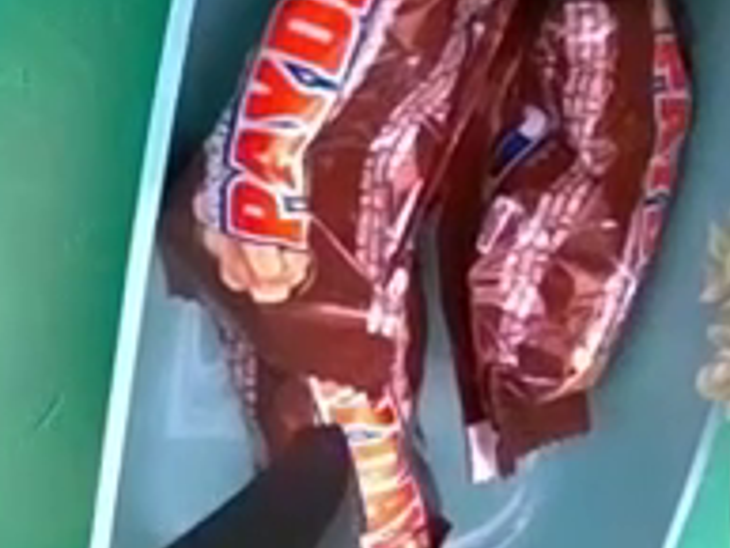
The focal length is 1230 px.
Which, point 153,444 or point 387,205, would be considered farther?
point 153,444

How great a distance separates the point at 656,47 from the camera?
0.623 ft

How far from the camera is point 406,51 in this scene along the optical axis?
18.0 cm

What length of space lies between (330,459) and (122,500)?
129 millimetres

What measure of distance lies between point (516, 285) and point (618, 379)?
41mm

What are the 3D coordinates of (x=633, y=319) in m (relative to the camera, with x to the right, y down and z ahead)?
(0.050, 0.008, 0.226)

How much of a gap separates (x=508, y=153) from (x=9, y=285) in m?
0.085

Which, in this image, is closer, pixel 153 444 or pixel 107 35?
pixel 107 35

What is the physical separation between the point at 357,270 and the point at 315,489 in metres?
0.101

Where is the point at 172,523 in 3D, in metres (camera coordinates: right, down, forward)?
(-0.035, 0.045, 0.223)

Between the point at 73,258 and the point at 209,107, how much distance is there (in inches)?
1.37

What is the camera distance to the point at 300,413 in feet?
0.670

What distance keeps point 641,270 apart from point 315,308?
5.6 centimetres

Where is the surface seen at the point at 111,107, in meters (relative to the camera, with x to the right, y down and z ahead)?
(-0.040, -0.026, 0.198)

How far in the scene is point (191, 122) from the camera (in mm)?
198

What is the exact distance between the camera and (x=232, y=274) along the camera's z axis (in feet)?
0.632

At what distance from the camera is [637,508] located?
229mm

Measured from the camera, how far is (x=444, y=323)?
21.0 cm

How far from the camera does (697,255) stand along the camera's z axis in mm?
215

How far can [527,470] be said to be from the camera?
24.2cm
